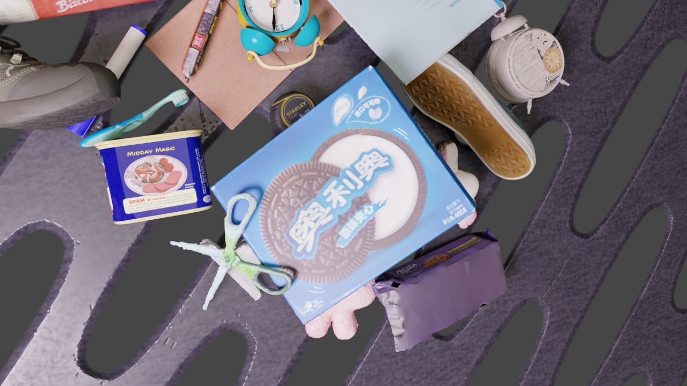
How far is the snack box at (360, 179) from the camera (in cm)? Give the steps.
Edges: (258, 259), (427, 136)
Real size ≈ 24.2 cm
Size in pixels = √((427 - 258)² + (259 - 136)²) = 209 px
Focal length ≈ 490 px
Depth = focal length × real size / size in pixels = 490 × 24.2 / 209 = 56.7 cm
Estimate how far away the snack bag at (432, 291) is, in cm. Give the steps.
Edges: (386, 316), (502, 262)
Real size ≈ 17.1 cm
Size in pixels = √((502 - 386)² + (316 - 262)²) = 128 px
Depth = focal length × real size / size in pixels = 490 × 17.1 / 128 = 65.5 cm
